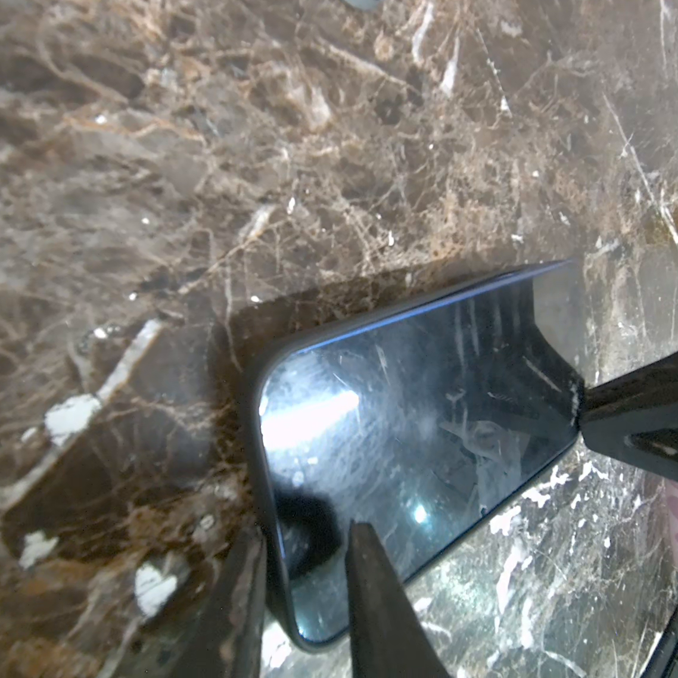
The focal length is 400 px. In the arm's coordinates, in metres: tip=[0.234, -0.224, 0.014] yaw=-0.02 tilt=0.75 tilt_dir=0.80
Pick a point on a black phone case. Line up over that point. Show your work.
Black phone case: pixel (285, 609)
Going straight down, the gripper lands at: (302, 552)
Gap right in the image ≈ -0.004 m
Gap up in the image ≈ -0.012 m
Image right, in the arm's axes = (cos(yaw), sin(yaw)) = (cos(-0.02), sin(-0.02)) = (1.000, -0.020)
Image up, in the arm's axes = (-sin(yaw), cos(yaw)) = (0.020, 1.000)
Move = gap right · image right + gap up · image up = -0.004 · (1.000, -0.020) + (-0.012) · (0.020, 1.000) = (-0.004, -0.012) m
Goal = tip + move = (0.234, -0.224) + (-0.004, -0.012) = (0.230, -0.236) m
Distance to move = √((-0.004)² + (-0.012)²) = 0.013 m
Lined up to begin with (within 0.02 m)? 0.013 < 0.02, so yes
